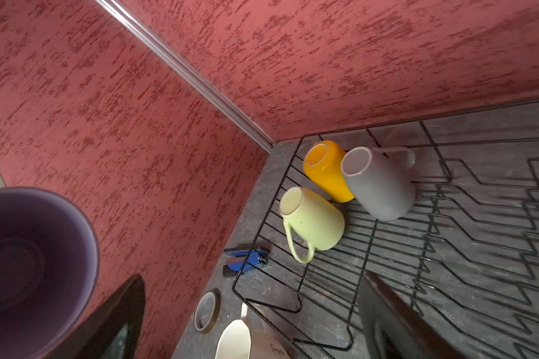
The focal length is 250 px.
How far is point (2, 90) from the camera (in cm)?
58.5
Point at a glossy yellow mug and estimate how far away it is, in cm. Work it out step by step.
Position in the image: (325, 170)
Opposite edges: (320, 141), (331, 198)
Span in pixels = √((331 - 320)² + (198 - 141)²) = 58 px
Real span ≈ 10.6 cm
Depth = focal length × real span / span in pixels = 250 × 10.6 / 58 = 45.7 cm
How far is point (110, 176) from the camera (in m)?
0.684
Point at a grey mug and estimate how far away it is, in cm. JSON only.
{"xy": [376, 185], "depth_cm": 36.3}
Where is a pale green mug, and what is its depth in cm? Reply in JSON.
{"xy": [314, 224], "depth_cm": 43.2}
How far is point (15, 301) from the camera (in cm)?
17.4
